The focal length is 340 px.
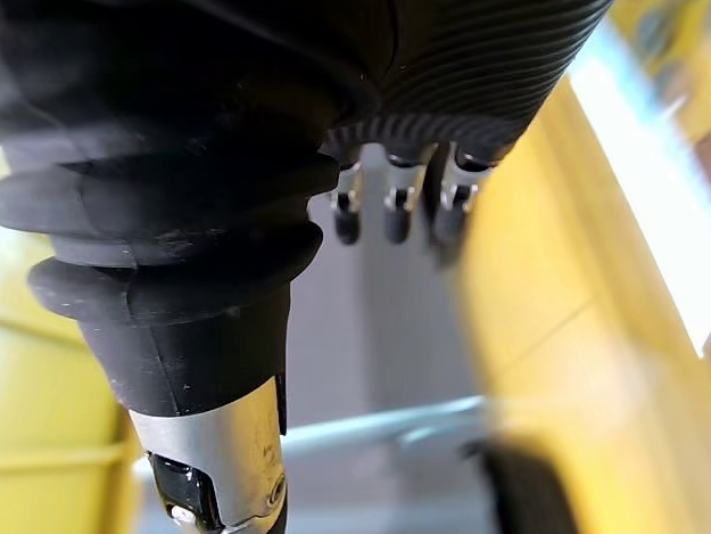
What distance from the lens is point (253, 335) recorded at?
0.239ft

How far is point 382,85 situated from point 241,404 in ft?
0.252

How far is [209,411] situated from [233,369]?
0.042 feet

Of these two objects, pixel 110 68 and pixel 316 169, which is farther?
pixel 316 169

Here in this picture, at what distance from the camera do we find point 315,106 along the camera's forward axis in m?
0.061

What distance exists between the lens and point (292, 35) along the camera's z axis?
0.046 metres

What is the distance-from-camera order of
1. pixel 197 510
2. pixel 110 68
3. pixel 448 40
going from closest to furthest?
1. pixel 110 68
2. pixel 448 40
3. pixel 197 510

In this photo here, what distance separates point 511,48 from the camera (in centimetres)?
6.6

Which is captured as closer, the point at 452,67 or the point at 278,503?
the point at 452,67

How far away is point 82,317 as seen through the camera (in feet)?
0.197

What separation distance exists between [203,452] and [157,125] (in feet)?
0.245

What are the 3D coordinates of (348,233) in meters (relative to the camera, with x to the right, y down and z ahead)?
(-0.004, -0.018, 0.186)

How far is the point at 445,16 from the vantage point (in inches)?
2.40

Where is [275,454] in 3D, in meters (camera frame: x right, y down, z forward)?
(-0.023, 0.055, 0.098)

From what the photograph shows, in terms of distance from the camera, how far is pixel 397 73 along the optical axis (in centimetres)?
6.9

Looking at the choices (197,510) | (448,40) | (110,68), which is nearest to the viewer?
(110,68)

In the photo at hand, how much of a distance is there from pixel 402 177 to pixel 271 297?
105mm

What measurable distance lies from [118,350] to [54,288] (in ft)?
0.052

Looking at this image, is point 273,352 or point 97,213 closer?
point 97,213

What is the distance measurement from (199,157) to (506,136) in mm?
75

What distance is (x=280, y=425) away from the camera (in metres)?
0.102

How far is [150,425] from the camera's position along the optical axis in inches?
3.05

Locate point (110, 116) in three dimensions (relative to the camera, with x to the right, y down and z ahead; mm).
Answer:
(-30, -18, 41)
